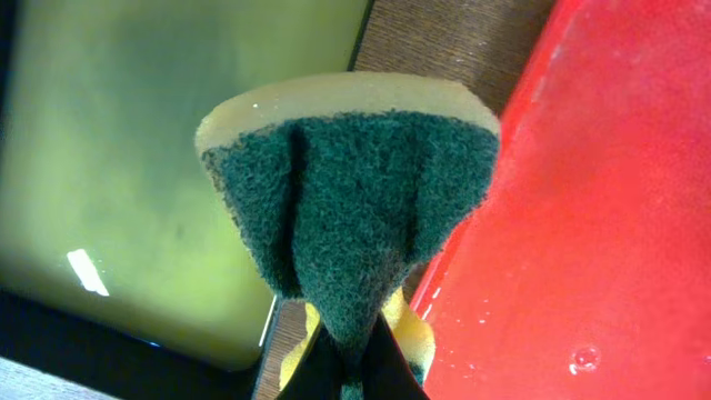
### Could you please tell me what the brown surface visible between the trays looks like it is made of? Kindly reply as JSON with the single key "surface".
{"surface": "wood"}

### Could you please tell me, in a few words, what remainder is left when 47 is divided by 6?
A remainder of 5

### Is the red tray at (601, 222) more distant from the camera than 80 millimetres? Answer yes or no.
Yes

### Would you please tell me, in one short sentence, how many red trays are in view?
There is one red tray in view.

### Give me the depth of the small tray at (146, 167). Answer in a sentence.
The camera sees the small tray at (146, 167) at a depth of 194 millimetres.

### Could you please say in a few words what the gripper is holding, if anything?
A green and yellow sponge

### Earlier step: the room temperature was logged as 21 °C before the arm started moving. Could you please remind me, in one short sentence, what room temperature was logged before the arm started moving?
The logged room temperature was 21 °C.

